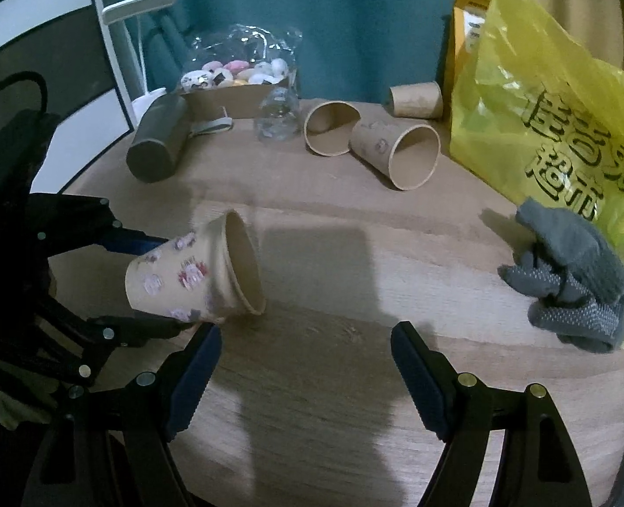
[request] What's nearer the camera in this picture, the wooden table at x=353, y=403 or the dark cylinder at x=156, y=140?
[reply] The wooden table
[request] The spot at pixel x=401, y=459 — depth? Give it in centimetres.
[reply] About 11.2 centimetres
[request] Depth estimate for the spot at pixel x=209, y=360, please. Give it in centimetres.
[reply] About 9.4 centimetres
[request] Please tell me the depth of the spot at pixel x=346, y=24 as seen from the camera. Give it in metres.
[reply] About 0.357 metres
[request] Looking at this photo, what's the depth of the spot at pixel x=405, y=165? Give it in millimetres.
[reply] About 267 millimetres
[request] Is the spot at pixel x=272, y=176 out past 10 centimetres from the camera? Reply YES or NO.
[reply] YES
